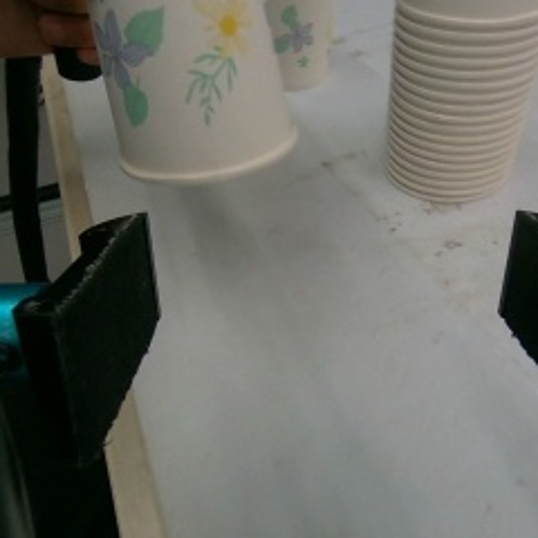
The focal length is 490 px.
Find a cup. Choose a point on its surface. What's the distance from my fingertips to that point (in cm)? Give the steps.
Where the fingertips would meet: at (329, 296), depth: about 11.2 cm
Cup: at (202, 126), depth: about 15.2 cm
Ahead = object depth - fingertip depth = 15.2 - 11.2 = 4.0 cm
Right of the fingertips: about -3.6 cm
Down from the fingertips: about -5.1 cm
Straight-line distance = sqrt(ahead^2 + right^2 + down^2) = sqrt(4.0^2 + (-3.6)^2 + (-5.1)^2) = 7.4 cm
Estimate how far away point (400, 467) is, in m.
0.165
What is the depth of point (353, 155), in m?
0.304
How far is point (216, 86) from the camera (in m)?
0.148
